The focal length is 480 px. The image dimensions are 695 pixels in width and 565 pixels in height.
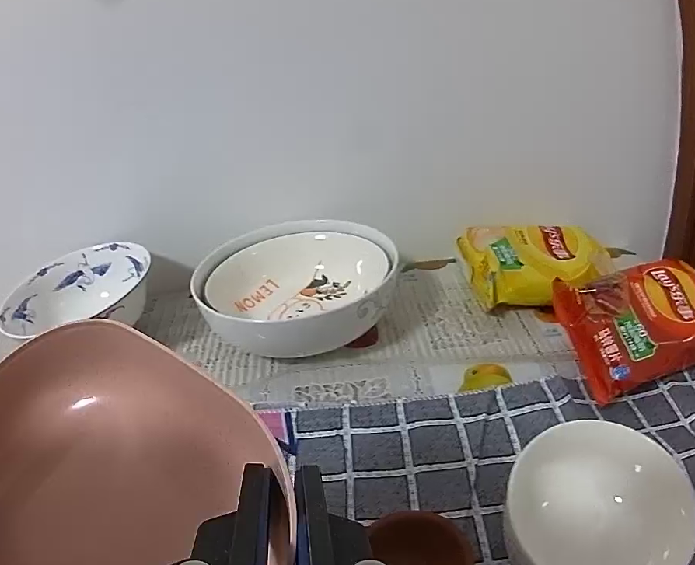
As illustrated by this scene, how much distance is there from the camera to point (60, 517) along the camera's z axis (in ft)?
0.387

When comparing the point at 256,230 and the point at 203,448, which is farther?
the point at 256,230

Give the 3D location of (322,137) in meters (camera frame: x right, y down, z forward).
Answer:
(-0.024, -0.157, 0.504)

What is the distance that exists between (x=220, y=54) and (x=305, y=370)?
0.335 m

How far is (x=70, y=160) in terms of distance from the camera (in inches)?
18.80

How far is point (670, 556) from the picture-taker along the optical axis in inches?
7.38

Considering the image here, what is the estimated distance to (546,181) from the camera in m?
0.545

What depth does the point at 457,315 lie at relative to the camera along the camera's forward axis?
0.468 m

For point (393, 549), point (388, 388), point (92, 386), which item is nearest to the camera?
point (92, 386)

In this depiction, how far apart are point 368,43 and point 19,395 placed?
0.460m

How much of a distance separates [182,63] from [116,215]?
0.195 meters

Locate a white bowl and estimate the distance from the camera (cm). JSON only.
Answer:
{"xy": [602, 516], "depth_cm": 24.5}

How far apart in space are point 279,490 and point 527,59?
0.532m

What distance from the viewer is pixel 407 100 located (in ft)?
1.619

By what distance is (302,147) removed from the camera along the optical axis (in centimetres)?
50.7

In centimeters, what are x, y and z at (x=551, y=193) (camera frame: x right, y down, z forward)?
(25.3, -11.6, 55.2)

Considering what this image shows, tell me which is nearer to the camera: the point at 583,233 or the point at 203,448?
the point at 203,448

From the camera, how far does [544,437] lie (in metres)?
0.259
